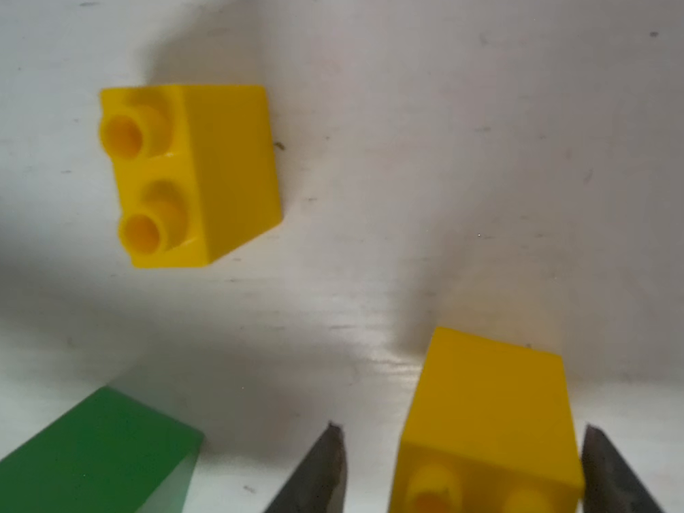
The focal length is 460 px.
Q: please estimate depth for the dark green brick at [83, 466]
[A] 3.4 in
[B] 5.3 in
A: B
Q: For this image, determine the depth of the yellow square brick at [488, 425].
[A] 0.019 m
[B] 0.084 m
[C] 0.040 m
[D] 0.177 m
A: B
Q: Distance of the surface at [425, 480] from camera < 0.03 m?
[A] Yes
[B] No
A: B
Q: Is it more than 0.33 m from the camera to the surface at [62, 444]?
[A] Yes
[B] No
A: B
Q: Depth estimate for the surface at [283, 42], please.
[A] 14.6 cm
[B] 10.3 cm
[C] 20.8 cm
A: B
